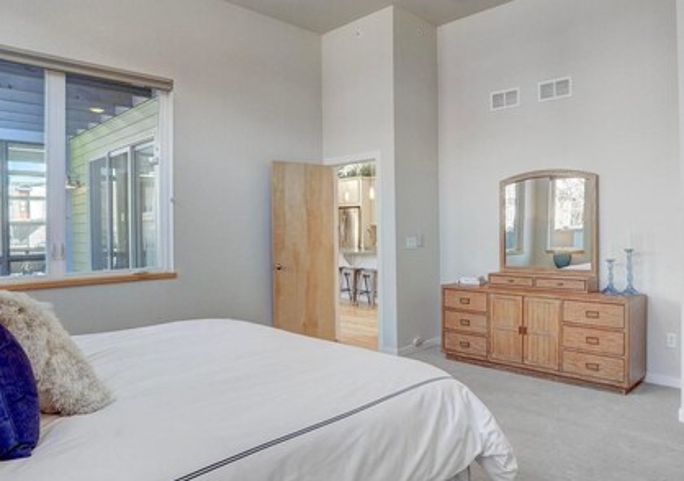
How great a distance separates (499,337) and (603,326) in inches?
35.2

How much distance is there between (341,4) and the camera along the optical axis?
468 centimetres

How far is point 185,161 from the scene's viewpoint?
446 cm

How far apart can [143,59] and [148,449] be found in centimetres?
375

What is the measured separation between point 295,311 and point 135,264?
1.50 m

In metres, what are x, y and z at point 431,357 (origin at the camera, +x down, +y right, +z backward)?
(1.13, 0.88, -4.57)

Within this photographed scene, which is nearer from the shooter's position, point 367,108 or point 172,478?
point 172,478

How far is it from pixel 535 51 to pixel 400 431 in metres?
3.99

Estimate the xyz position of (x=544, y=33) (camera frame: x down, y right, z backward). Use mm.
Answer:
(-1888, 1854, -4221)

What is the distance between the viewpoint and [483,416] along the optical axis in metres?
1.72

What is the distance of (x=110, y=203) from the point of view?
421 centimetres

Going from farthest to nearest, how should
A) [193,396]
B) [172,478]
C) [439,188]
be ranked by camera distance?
[439,188], [193,396], [172,478]

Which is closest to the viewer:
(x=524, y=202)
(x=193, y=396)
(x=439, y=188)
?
(x=193, y=396)

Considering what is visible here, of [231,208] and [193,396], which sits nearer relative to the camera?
[193,396]

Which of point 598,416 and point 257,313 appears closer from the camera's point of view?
point 598,416

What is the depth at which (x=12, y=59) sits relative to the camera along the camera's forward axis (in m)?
3.70

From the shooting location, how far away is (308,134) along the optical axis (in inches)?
209

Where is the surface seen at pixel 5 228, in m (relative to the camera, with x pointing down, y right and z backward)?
(-0.08, -2.32, -3.73)

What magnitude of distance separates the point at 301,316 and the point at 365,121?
2.09 meters

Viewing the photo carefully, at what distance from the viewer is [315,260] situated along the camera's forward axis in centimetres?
508

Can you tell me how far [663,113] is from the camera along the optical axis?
3470 millimetres

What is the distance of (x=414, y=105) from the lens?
4.90 meters

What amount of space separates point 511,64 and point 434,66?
2.99 feet
